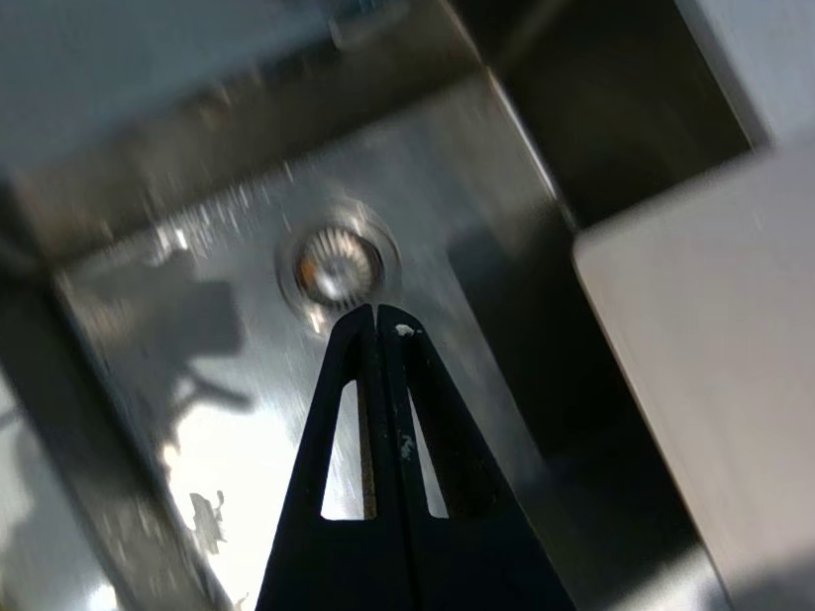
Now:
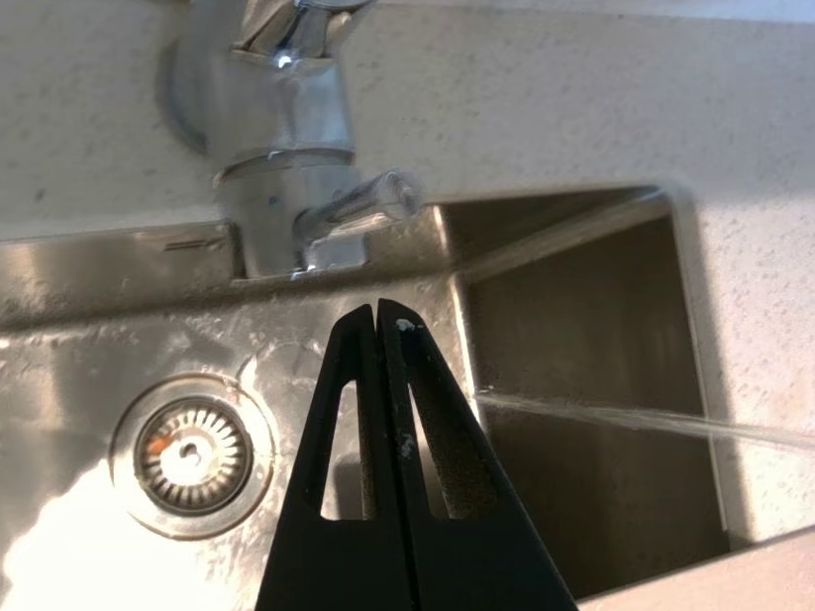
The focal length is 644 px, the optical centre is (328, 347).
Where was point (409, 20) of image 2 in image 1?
out of view
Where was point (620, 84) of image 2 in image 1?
out of view
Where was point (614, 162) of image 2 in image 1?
out of view
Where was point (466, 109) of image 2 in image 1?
out of view
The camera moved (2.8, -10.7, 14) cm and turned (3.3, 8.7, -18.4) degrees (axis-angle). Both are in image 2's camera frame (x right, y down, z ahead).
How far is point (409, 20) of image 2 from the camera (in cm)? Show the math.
Match in image 1: out of view, so can't triangulate
Depth by eye ≈ 32.8 cm
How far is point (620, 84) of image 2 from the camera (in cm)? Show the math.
Match in image 1: out of view, so can't triangulate
Depth by eye ≈ 35.8 cm
